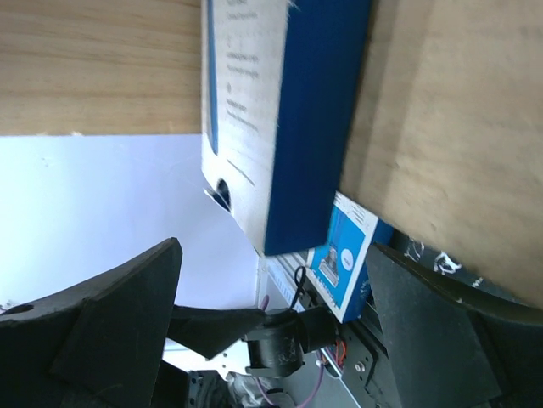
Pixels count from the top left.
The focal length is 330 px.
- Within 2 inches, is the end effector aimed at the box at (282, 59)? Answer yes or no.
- No.
